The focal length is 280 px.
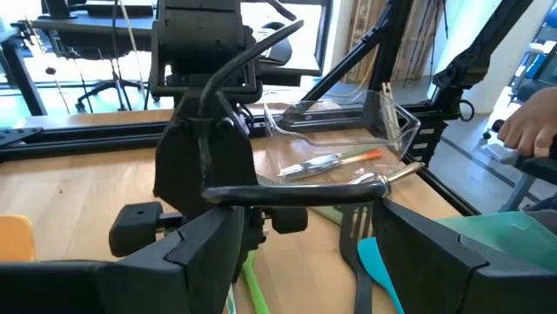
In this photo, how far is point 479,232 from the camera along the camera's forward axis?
373mm

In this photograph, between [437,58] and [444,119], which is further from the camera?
[437,58]

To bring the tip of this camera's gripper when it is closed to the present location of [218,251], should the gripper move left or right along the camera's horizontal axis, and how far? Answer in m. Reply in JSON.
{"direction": "left", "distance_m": 0.027}

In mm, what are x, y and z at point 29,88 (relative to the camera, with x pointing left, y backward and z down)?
(1487, -1645, -419)

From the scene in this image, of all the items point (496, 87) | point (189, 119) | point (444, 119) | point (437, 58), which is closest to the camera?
point (189, 119)

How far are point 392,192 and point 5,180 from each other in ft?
2.060

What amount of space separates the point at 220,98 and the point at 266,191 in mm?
95

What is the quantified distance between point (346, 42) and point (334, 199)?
3586 mm

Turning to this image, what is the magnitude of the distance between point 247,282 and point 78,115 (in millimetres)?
561

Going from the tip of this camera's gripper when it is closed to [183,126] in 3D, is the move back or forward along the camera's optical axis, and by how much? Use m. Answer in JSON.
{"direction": "forward", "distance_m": 0.055}

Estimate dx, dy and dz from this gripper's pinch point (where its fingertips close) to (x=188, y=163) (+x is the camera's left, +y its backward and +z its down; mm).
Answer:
(66, -61, -17)

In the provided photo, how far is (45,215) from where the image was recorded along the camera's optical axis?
1.270ft

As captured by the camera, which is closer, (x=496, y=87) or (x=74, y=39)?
(x=74, y=39)

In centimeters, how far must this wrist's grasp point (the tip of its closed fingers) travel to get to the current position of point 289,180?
38.2

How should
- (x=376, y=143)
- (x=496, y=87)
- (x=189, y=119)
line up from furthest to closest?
(x=496, y=87) → (x=376, y=143) → (x=189, y=119)

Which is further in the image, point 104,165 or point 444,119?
point 444,119

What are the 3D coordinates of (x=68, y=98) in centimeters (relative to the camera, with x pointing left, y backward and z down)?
(178.1, -233.3, -51.5)

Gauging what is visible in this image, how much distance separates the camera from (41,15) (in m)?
0.778

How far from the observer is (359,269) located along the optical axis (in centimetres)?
34.4

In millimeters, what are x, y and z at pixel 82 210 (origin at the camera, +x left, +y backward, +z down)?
(285, -400, 73)

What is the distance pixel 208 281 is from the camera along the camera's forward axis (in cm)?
7.1

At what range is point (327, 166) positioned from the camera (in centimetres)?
52.8

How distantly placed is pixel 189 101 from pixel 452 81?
0.749 metres

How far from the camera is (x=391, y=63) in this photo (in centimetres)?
61.0

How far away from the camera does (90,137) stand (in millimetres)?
544

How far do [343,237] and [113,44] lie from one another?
0.785 metres

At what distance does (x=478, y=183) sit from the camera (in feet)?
6.442
